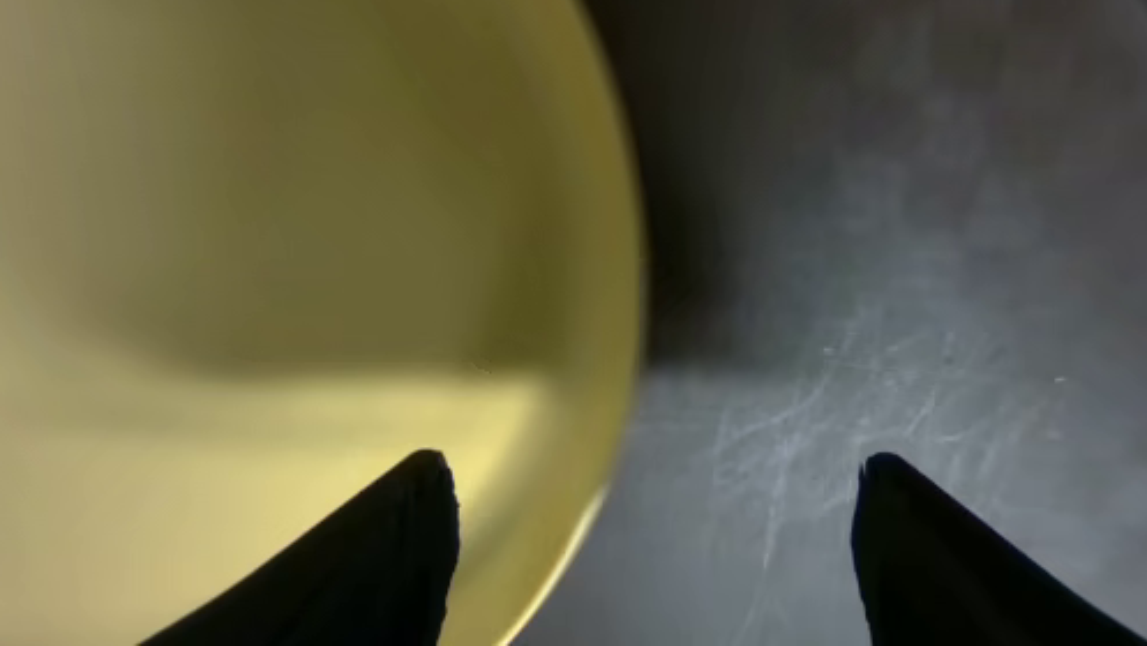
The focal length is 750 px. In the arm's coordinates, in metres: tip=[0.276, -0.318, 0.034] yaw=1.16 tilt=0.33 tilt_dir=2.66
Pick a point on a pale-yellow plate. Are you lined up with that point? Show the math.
Pale-yellow plate: at (273, 229)
Going straight down, the gripper lands at: (634, 403)
Error right in the picture ~ -0.062 m
Error up in the picture ~ 0.029 m
Picture right, in the arm's axes = (cos(yaw), sin(yaw)) = (cos(1.16), sin(1.16)) = (0.399, 0.917)
Picture up, in the arm's axes = (-sin(yaw), cos(yaw)) = (-0.917, 0.399)
Move = error right * picture right + error up * picture up = -0.062 * (0.399, 0.917) + 0.029 * (-0.917, 0.399) = (-0.051, -0.045) m
Goal = tip + move = (0.276, -0.318) + (-0.051, -0.045) = (0.225, -0.363) m
Length of the move = sqrt((-0.051)**2 + (-0.045)**2) = 0.068 m
Lined up (within 0.02 m)? 0.068 >= 0.02, so no
